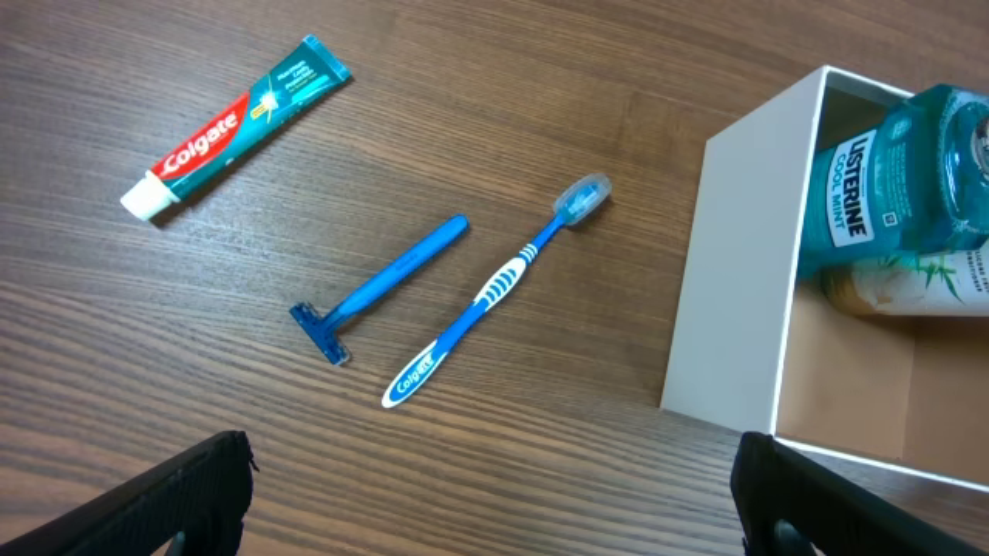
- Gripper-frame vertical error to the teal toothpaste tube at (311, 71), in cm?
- up 5 cm
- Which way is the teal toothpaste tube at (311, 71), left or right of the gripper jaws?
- left
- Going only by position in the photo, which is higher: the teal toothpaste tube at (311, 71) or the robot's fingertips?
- the teal toothpaste tube at (311, 71)
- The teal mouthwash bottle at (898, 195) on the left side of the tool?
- no
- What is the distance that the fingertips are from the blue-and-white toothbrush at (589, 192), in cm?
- about 23 cm
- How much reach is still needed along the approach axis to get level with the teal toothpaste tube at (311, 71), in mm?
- about 248 mm
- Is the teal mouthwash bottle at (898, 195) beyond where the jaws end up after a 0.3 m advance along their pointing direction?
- no
